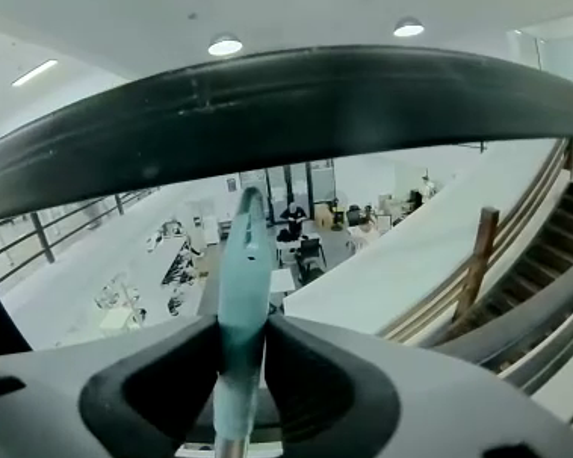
Operator: How far away does the teal grip near (239, 266) sit from the point where this was shot (m)? Digits only.
Robot: 0.10
Operator: Report the point-to-point distance between the point at (186, 50) and the point at (236, 342). Give it in m. Digits only.
Robot: 4.86
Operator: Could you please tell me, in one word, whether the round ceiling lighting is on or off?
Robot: On
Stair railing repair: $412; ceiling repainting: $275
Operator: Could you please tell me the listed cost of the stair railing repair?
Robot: $412
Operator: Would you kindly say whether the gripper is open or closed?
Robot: Closed around the teal object
Operator: Give me the depth of the point at (70, 268). Give it in m. Digits only.
Robot: 1.41
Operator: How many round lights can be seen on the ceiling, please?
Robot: There are two round lights on the ceiling.
